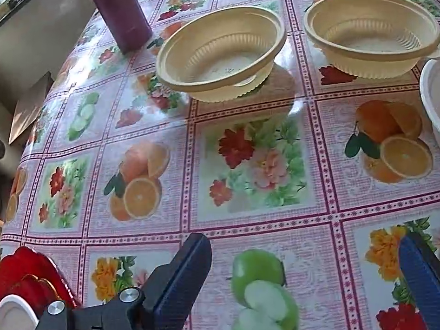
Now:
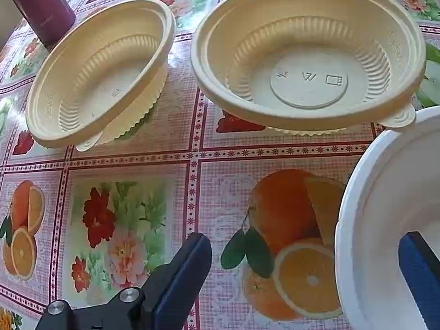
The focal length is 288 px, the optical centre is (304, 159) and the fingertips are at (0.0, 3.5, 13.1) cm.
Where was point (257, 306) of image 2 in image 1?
[375, 176]
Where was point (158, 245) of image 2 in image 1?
[296, 152]
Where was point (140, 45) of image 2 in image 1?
[242, 40]
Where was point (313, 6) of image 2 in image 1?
[363, 11]
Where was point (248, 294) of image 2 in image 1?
[368, 170]
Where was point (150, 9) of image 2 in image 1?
[254, 13]
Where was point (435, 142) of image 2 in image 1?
out of view
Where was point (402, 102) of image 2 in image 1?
[432, 49]
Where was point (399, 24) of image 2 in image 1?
[420, 15]
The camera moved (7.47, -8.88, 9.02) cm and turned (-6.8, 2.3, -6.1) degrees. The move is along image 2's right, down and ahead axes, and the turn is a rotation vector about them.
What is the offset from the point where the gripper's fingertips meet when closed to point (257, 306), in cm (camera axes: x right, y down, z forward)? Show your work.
Match in image 1: (375, 176)
Lens distortion: too large to triangulate
Depth ~ 14.2 cm
Right of the camera ~ -2.6 cm
Down from the camera ~ 8.1 cm
From the fingertips = (right, down, depth) - fingertips = (-2.6, 8.1, 14.2) - (0.0, 3.5, 13.1) = (-2.6, 4.6, 1.1) cm
Between the fingers? no
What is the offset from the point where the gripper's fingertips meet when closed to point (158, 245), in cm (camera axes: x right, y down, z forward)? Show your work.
Match in image 1: (296, 152)
Lens distortion: too large to triangulate
Depth ~ 15.4 cm
Right of the camera ~ -8.9 cm
Down from the camera ~ 5.3 cm
From the fingertips = (right, down, depth) - fingertips = (-8.9, 5.3, 15.4) - (0.0, 3.5, 13.1) = (-8.9, 1.8, 2.3) cm
Between the fingers? no
